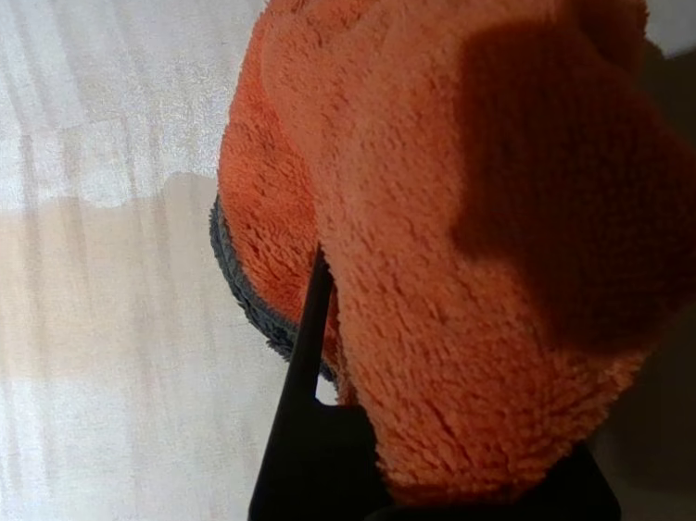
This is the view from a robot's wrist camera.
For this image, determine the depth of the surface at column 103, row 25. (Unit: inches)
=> 7.1in
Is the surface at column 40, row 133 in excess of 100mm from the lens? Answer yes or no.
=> yes
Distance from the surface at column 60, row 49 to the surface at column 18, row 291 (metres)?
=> 0.081m
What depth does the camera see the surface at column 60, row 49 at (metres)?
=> 0.183m
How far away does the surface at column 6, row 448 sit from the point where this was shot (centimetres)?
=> 21.6cm
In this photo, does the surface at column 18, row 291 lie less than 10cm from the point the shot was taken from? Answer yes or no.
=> no
